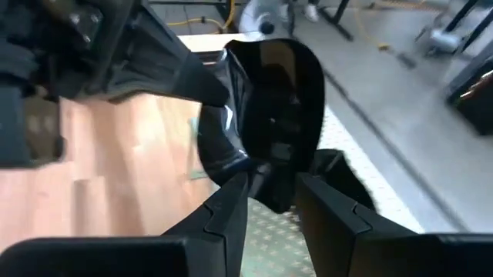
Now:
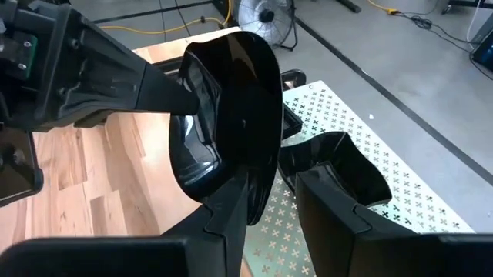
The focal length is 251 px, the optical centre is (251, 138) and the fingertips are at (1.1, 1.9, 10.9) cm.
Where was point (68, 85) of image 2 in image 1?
[117, 62]
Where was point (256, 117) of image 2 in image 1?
[285, 118]
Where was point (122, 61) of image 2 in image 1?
[168, 47]
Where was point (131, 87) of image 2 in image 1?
[172, 72]
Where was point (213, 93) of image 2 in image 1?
[243, 90]
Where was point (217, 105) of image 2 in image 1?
[246, 101]
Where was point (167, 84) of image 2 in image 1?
[204, 74]
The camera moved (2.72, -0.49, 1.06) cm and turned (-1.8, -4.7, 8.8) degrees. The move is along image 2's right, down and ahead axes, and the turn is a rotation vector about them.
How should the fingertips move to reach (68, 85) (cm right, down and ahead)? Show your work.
Match in image 1: (117, 62)
Lens distortion: small
Without the rotation = (117, 62) rotated by (1.8, 4.7, -8.8) degrees = (131, 76)
Shift in x = 131 − 68 = 63 px
Pixels from centre = 131 − 251 = -120 px
Depth = (focal length × move right − pixels from centre × move ahead) / shift = (251 × 2.72 − (-120) × 1.06) / 63 = (682.72 − (-127.2)) / 63 = 809.92 / 63 = 12.9 cm
Right of the camera = (x − centre x) × depth / focal length = (68 − 251) × 12.9 / 251 = -9.4 cm
Down from the camera = (y − centre y) × depth / focal length = (85 − 138) × 12.9 / 251 = -2.7 cm
Offset = (right, down, depth) − fingertips = (-9.4, -2.7, 12.9) − (1.1, 1.9, 10.9) = (-10.5, -4.6, 2.0) cm
Between the fingers? no
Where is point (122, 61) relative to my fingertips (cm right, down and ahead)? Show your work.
Match in image 1: (168, 47)
Lens distortion: small
Without the rotation = (168, 47) rotated by (1.8, 4.7, -8.8) degrees = (176, 53)
Shift in x = 176 − 122 = 54 px
Pixels from centre = 176 − 251 = -75 px
Depth = (focal length × move right − pixels from centre × move ahead) / shift = (251 × 2.72 − (-75) × 1.06) / 54 = (682.72 − (-79.5)) / 54 = 762.22 / 54 = 14.1 cm
Right of the camera = (x − centre x) × depth / focal length = (122 − 251) × 14.1 / 251 = -7.2 cm
Down from the camera = (y − centre y) × depth / focal length = (61 − 138) × 14.1 / 251 = -4.3 cm
Offset = (right, down, depth) − fingertips = (-7.2, -4.3, 14.1) − (1.1, 1.9, 10.9) = (-8.3, -6.2, 3.2) cm
Between the fingers? no
